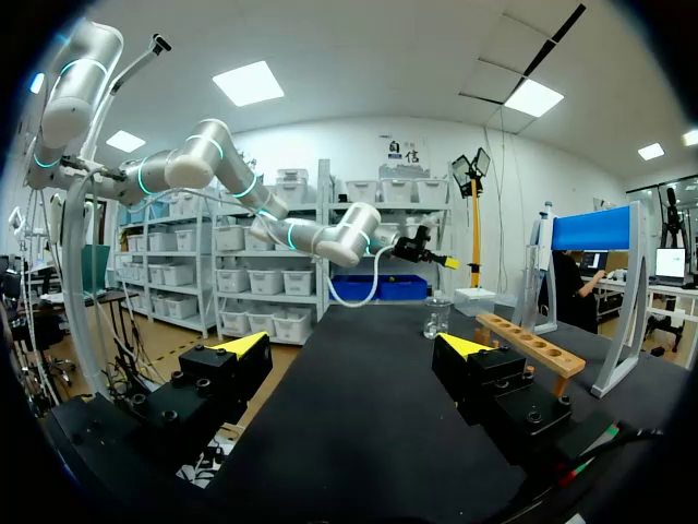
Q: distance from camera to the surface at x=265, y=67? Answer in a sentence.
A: In this image, the depth of the surface at x=265, y=67 is roughly 145.6 cm.
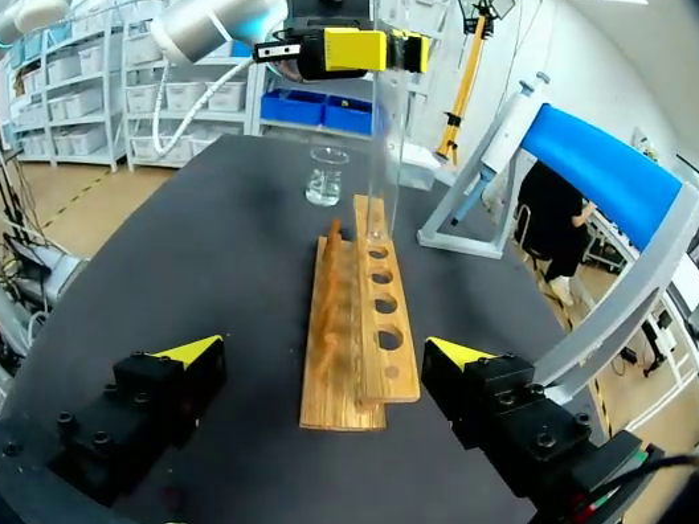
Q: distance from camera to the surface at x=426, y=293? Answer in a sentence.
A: In this image, the depth of the surface at x=426, y=293 is roughly 35.0 cm.
